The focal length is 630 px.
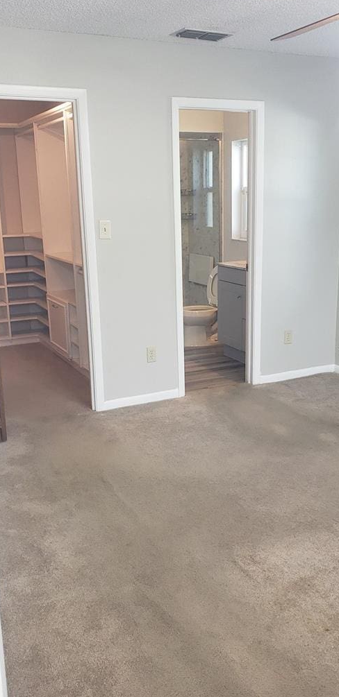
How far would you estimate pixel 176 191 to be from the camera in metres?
4.36

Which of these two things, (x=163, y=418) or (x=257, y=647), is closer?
(x=257, y=647)

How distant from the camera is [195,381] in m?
5.08

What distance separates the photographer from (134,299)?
438cm

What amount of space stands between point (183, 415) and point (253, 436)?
1.96ft

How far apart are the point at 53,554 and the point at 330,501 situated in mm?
1352

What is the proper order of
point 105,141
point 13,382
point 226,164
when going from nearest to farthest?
1. point 105,141
2. point 13,382
3. point 226,164

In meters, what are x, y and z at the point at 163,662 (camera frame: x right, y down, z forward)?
(-0.02, 1.03, 2.06)

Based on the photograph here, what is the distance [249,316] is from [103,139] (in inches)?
67.5

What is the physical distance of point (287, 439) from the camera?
3.87 metres

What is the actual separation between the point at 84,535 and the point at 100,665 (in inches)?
32.6

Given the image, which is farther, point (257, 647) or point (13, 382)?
point (13, 382)

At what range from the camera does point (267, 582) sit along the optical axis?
246 centimetres

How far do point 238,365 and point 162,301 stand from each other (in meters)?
1.35

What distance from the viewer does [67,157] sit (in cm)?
502

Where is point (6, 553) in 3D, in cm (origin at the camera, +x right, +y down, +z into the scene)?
(-70, 88, 271)

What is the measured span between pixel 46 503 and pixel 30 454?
2.11ft

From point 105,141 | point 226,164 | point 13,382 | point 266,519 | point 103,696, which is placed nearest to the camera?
point 103,696

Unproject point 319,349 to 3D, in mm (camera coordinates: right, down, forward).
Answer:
(1248, 12, 5230)

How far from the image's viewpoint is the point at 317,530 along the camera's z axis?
2815 mm

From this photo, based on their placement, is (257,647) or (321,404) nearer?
(257,647)

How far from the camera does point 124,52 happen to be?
13.2 ft

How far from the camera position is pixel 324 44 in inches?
167
